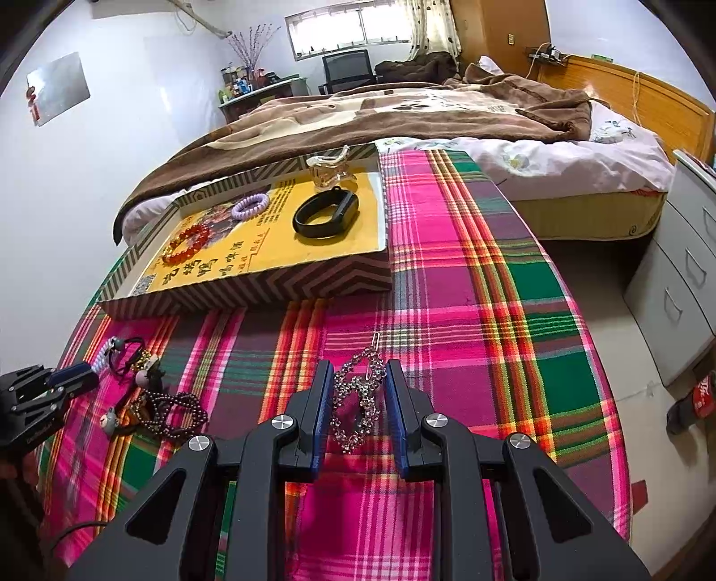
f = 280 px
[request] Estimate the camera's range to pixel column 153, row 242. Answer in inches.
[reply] I'd say 12.3 in.
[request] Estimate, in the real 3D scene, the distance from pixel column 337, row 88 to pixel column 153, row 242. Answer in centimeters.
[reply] The distance is about 253.4 cm.
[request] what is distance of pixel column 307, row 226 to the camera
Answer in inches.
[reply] It's roughly 9.0 in from the lens.
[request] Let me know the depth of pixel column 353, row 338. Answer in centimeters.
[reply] Around 16.6 cm.
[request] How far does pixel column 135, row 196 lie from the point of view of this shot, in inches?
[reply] Estimated at 24.0 in.
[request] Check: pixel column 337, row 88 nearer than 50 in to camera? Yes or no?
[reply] No
